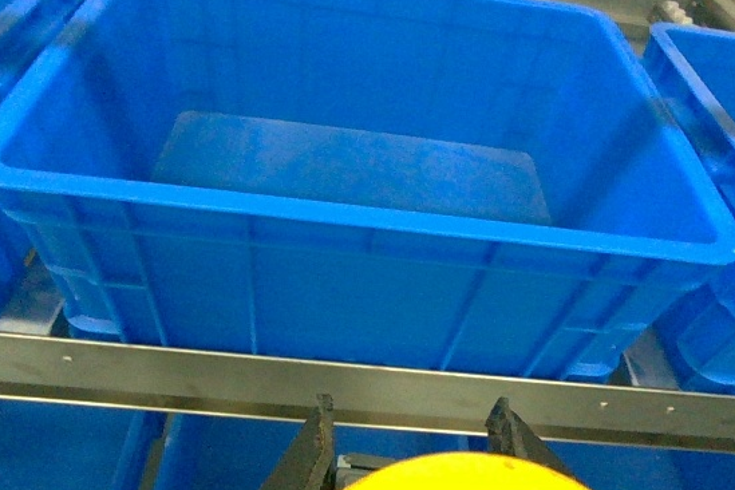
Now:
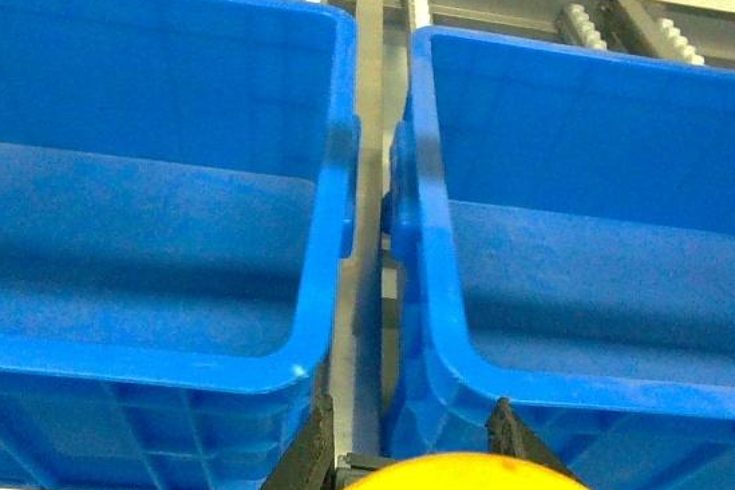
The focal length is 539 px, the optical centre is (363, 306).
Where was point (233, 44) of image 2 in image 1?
[503, 37]
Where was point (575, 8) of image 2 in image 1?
[670, 4]
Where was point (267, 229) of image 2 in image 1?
[505, 190]
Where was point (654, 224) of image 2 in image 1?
out of view
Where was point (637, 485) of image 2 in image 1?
out of view
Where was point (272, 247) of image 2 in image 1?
[514, 203]
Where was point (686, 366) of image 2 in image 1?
out of view
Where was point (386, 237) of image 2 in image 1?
hidden
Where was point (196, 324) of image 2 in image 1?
hidden
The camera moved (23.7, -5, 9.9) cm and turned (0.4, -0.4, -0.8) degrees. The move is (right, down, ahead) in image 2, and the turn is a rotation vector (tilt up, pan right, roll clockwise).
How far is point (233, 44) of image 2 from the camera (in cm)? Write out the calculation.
In image 1: (503, 37)
Lens distortion: small
With the camera's turn undone = (503, 37) rotated by (-0.4, 0.4, 0.8) degrees = (510, 43)
Disparity in x = 510 - 233 = 277 px
Pixels from centre = 510 - 363 = 147 px
Depth = (focal length · move right - pixels from centre · move ahead) / disparity = (539 · 23.7 - 147 · 9.9) / 277 = (12774.3 - 1455.3) / 277 = 11319 / 277 = 40.9 cm
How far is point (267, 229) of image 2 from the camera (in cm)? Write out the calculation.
In image 1: (505, 190)
Lens distortion: small
With the camera's turn undone = (505, 190) rotated by (-0.4, 0.4, 0.8) degrees = (510, 196)
Disparity in x = 510 - 267 = 243 px
Pixels from centre = 510 - 363 = 147 px
Depth = (focal length · move right - pixels from centre · move ahead) / disparity = (539 · 23.7 - 147 · 9.9) / 243 = (12774.3 - 1455.3) / 243 = 11319 / 243 = 46.6 cm
